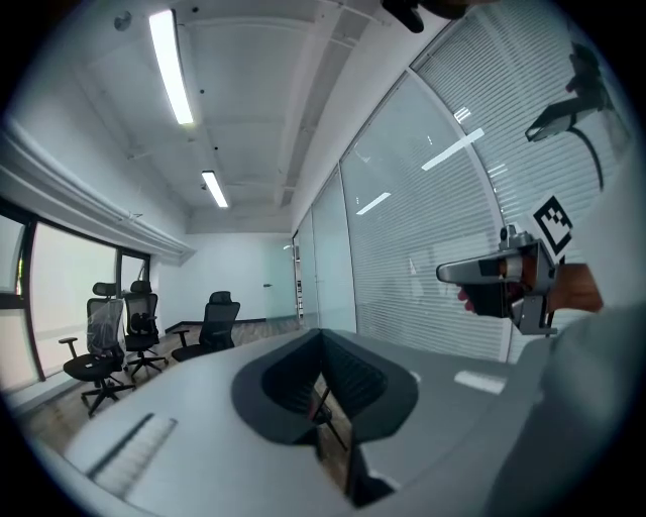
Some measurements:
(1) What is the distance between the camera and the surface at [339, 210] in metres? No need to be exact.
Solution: about 1.5 meters
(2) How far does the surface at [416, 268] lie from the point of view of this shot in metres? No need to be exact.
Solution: about 0.7 meters
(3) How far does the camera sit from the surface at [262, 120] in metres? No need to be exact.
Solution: about 1.7 meters
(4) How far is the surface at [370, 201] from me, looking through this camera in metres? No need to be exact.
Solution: about 1.0 meters
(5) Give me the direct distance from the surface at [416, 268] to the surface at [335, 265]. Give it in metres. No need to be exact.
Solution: about 1.0 meters
